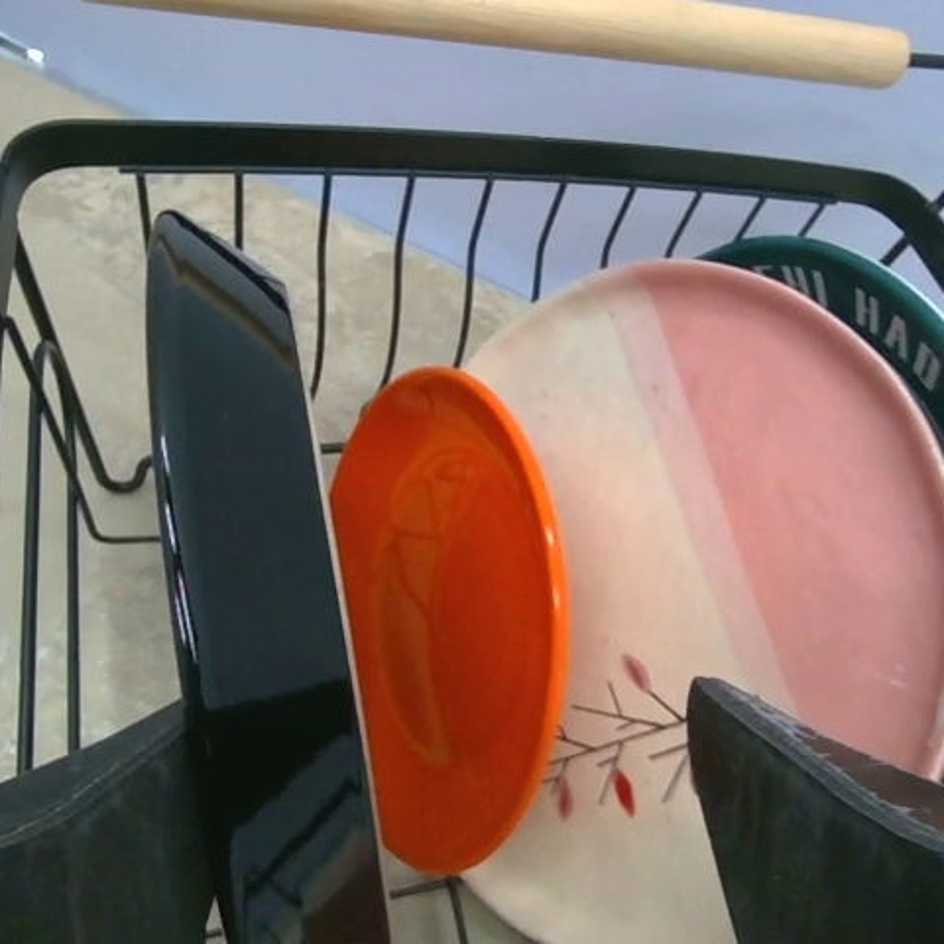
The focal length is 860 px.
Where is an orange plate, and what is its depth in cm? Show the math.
Location: (445, 522)
Endpoints: (421, 368), (495, 846)
Size in pixels = √((495 - 421)² + (846 - 368)²) = 484 px
True size ≈ 13.9 cm
Depth = focal length · true size / size in pixels = 860 · 13.9 / 484 = 24.7 cm
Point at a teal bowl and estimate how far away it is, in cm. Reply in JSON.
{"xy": [856, 290], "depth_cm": 22.3}
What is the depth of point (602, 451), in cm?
27.4
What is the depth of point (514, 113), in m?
0.398
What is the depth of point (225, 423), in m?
0.103
